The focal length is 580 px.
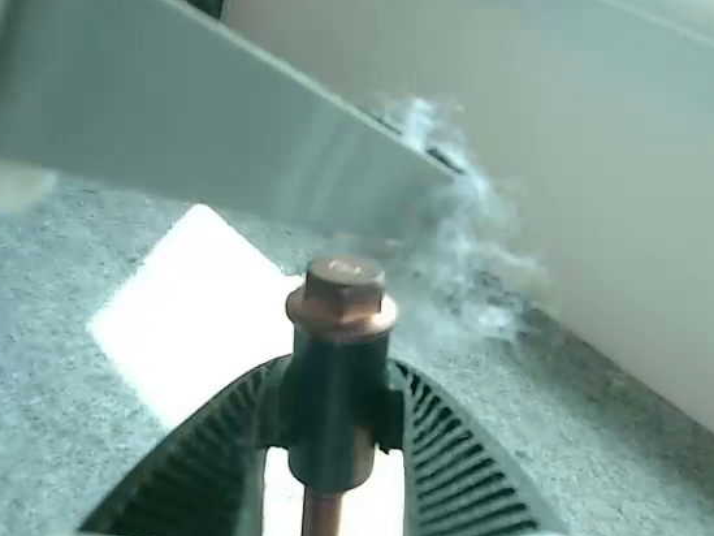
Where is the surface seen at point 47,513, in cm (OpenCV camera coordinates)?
(-12.2, 9.6, 23.5)

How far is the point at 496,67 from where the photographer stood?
19.99 inches

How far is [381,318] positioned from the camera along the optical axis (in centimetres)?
10.9

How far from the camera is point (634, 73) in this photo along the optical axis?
43.1cm

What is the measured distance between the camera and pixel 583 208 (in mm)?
483

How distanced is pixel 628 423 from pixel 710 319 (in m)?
0.10

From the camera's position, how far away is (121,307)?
34.6 centimetres

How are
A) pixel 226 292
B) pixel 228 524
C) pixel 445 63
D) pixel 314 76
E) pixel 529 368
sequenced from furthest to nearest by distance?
1. pixel 314 76
2. pixel 445 63
3. pixel 529 368
4. pixel 226 292
5. pixel 228 524

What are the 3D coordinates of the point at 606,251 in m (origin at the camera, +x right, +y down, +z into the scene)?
(0.205, -0.013, 0.477)

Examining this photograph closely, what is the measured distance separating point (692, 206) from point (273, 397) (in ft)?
1.36

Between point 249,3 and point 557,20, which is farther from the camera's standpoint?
point 249,3

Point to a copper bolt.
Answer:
(341, 295)

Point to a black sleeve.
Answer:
(332, 435)

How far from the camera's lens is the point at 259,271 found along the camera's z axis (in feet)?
1.39

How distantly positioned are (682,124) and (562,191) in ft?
0.34

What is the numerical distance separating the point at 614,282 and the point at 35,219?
432mm

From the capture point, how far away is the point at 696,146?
0.42 metres

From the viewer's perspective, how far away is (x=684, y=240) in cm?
43.6

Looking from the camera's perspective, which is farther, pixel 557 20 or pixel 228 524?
pixel 557 20
